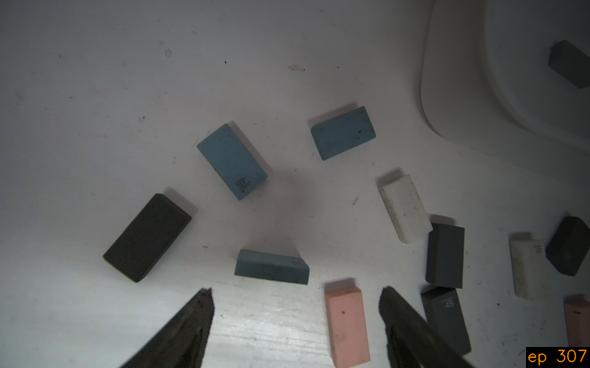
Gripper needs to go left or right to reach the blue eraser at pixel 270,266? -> left
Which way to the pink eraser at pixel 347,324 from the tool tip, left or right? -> right
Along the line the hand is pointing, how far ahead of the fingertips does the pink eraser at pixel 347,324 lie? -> 21 mm
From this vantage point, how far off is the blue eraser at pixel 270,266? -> 121 mm
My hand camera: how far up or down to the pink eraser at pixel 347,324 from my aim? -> down 58 mm
